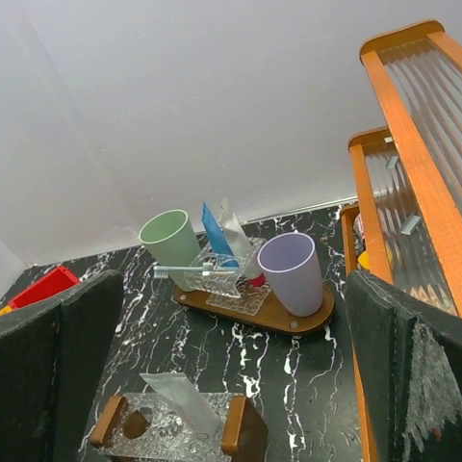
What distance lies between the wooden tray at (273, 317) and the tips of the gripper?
428 mm

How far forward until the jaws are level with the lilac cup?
182 mm

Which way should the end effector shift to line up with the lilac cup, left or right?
right

